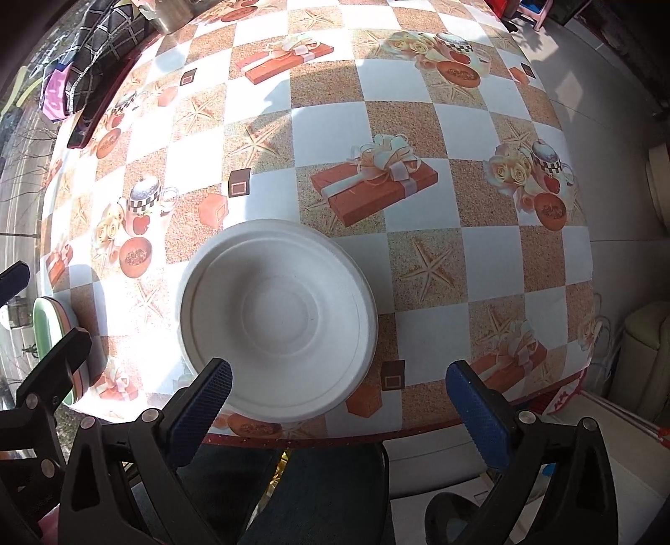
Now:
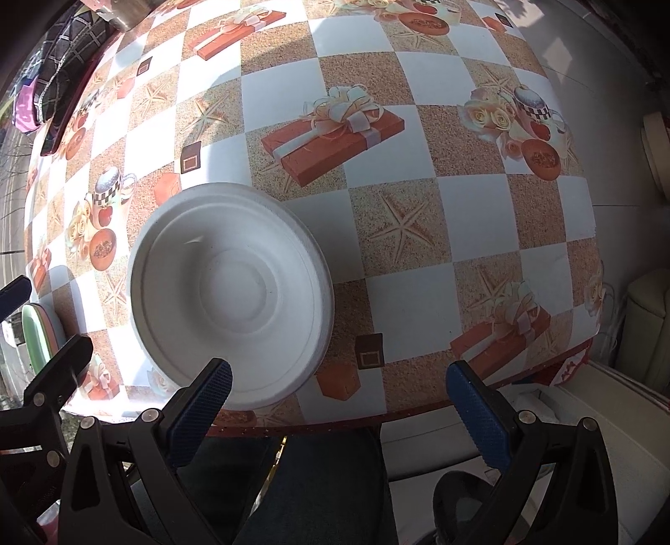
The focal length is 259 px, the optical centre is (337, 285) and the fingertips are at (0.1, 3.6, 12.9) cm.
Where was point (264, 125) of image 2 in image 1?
[314, 162]
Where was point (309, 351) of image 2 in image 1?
[351, 373]
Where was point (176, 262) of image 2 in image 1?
[226, 285]
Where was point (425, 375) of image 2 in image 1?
[438, 397]
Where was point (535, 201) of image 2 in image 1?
[541, 249]
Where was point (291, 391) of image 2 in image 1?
[330, 408]
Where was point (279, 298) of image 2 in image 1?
[319, 325]
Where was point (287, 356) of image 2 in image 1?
[327, 377]
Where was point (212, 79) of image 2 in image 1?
[261, 106]
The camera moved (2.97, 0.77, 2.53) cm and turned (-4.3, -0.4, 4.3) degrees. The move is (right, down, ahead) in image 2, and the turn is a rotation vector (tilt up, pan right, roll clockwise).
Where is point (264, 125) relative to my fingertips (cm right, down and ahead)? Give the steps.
Match in image 1: (314, 162)
Lens distortion: too large to triangulate
Depth by eye: about 16.6 cm
Right of the camera: about -5.6 cm
Down from the camera: about -12.4 cm
From the fingertips = (right, down, depth) - fingertips = (-5.6, -12.4, 16.6) - (0.1, 3.6, 12.9) = (-5.7, -16.0, 3.7) cm
Between the fingers? no
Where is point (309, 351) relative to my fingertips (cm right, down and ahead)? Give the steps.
Match in image 1: (351, 373)
Lens distortion: small
Without the rotation = (351, 373) rotated by (4.3, 0.4, -4.3) degrees = (358, 351)
Parallax in x = 358 - 309 = 49 px
Pixels from centre = 358 - 337 = 21 px
Depth = (focal length * move right - pixels from centre * move ahead) / parallax = (259 * 2.97 - 21 * 2.53) / 49 = (769.23 - 53.13) / 49 = 716.1 / 49 = 14.6 cm
Right of the camera = (x - centre x) * depth / focal length = (309 - 337) * 14.6 / 259 = -1.6 cm
Down from the camera = (y - centre y) * depth / focal length = (351 - 285) * 14.6 / 259 = 3.7 cm
From the fingertips = (right, down, depth) - fingertips = (-1.6, 3.7, 14.6) - (0.1, 3.6, 12.9) = (-1.7, 0.1, 1.7) cm
Between the fingers? no
